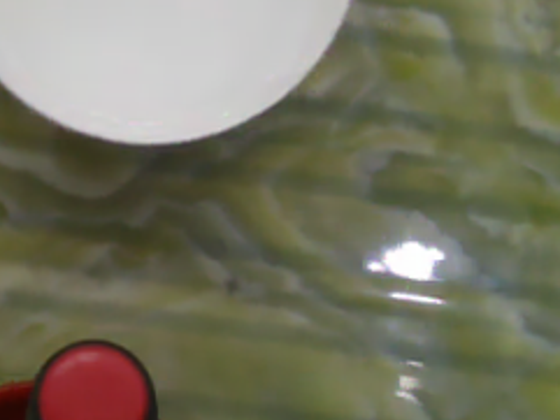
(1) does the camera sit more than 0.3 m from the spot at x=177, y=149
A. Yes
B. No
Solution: A
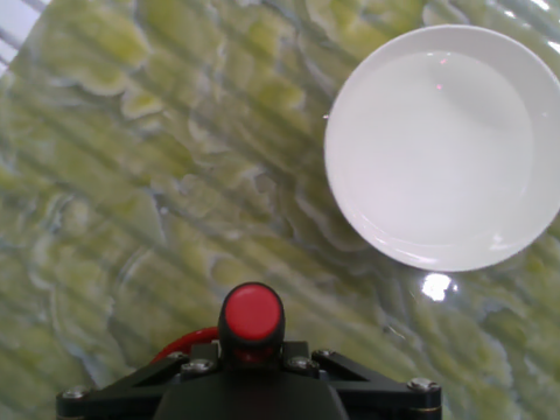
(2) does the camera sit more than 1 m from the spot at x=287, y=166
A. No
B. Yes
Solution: A
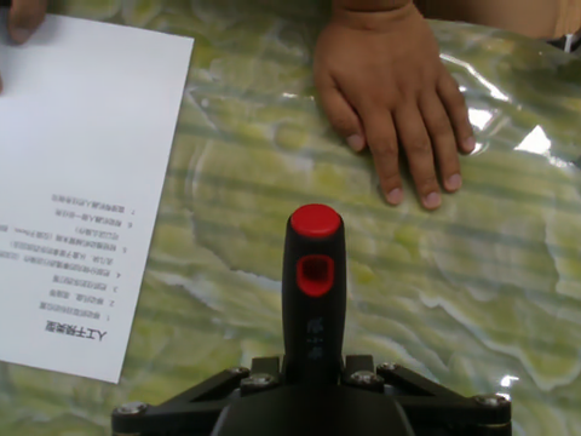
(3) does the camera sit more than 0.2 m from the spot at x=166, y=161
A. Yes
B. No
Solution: A
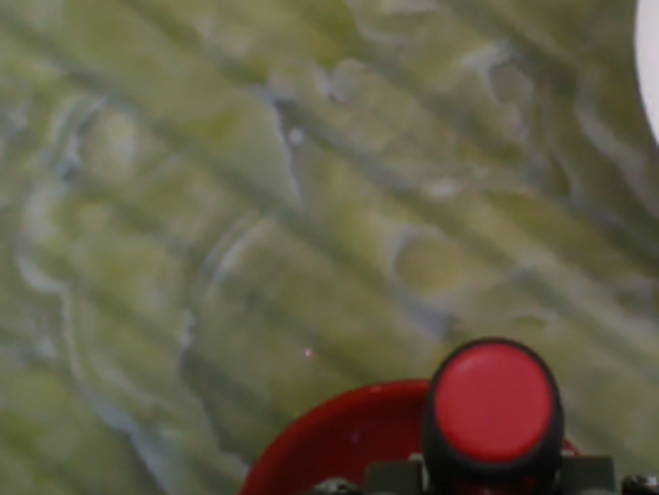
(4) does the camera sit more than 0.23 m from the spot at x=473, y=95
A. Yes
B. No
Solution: A
